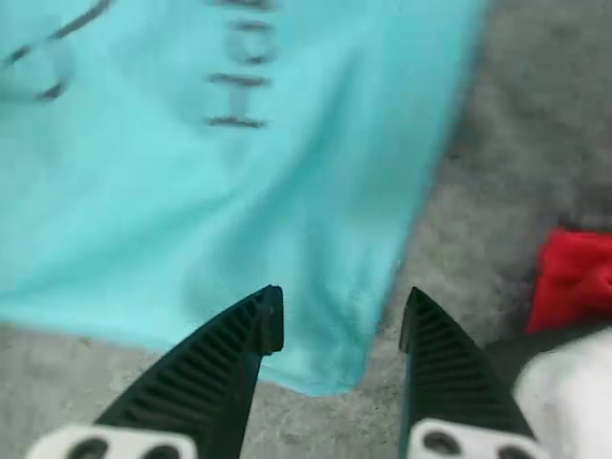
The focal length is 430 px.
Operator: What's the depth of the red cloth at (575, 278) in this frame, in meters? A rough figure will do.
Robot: Estimated at 0.15 meters.
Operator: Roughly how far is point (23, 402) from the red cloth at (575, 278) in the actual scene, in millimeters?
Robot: About 243 millimeters, straight-line.
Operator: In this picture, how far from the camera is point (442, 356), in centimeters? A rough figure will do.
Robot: It's 10 centimeters away.
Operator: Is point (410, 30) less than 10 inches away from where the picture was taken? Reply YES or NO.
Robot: YES
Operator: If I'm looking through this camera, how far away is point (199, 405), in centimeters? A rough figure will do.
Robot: Close to 9 centimeters.
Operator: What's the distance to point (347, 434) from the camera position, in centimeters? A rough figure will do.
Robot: Estimated at 21 centimeters.
